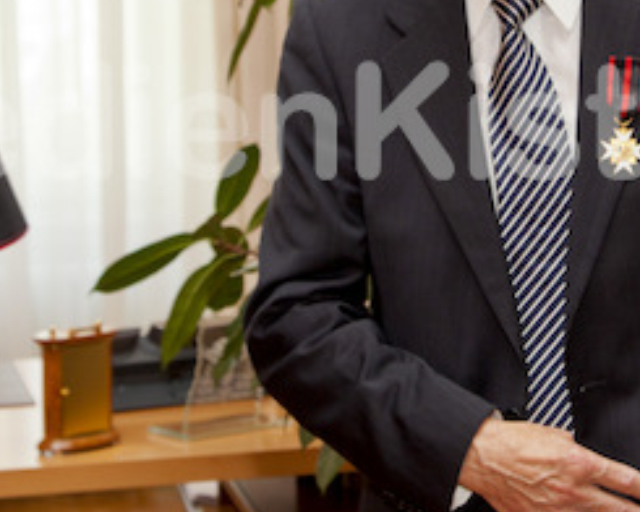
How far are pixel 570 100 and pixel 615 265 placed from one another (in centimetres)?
17

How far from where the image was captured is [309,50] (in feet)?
5.21

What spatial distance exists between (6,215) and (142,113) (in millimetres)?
3715

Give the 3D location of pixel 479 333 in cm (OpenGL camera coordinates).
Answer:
(15, -7, -151)

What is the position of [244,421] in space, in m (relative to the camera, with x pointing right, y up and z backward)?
(-0.14, -0.30, -2.82)

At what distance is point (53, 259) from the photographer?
17.5ft

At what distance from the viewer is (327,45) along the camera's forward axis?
1.58 metres

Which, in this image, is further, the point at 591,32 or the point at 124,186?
the point at 124,186

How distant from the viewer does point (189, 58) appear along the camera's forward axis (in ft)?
17.8

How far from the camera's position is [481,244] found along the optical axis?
149cm

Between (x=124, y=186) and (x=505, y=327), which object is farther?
(x=124, y=186)

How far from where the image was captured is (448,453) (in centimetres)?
141

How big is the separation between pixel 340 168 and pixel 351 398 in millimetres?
227

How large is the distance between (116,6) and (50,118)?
45 centimetres

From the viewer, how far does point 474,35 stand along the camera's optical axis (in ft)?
5.15

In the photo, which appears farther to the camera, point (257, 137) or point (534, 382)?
point (257, 137)

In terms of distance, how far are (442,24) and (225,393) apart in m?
1.44

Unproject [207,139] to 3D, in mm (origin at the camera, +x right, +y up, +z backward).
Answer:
(-394, 408, -5440)

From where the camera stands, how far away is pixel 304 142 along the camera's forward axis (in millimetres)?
1534

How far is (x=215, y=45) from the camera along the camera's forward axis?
5389 mm

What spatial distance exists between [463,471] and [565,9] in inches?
18.3
